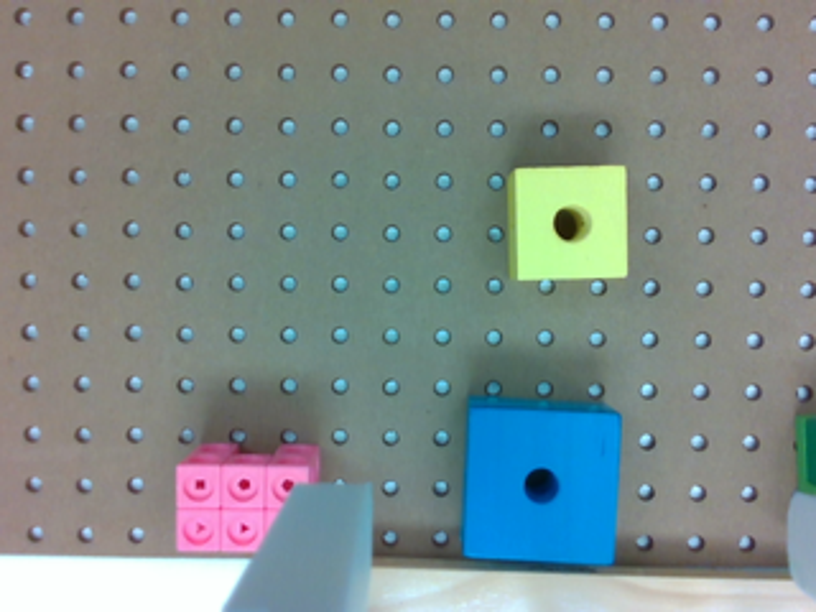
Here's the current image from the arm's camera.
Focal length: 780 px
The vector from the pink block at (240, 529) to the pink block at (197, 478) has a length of 3.0 centimeters.
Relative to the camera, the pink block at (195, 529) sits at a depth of 35.1 centimeters.
